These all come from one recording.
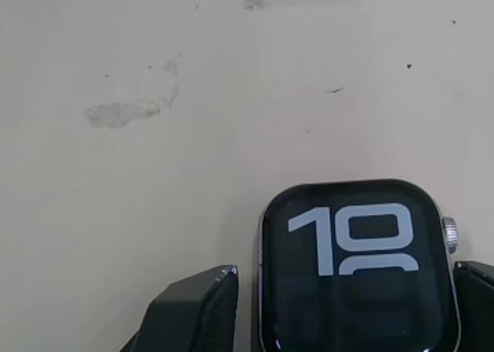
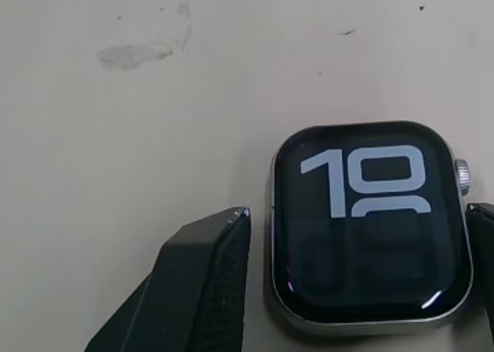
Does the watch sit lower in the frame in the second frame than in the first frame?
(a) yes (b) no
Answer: b
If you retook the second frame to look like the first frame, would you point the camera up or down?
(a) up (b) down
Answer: a
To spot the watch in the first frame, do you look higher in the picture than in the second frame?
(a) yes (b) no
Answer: b
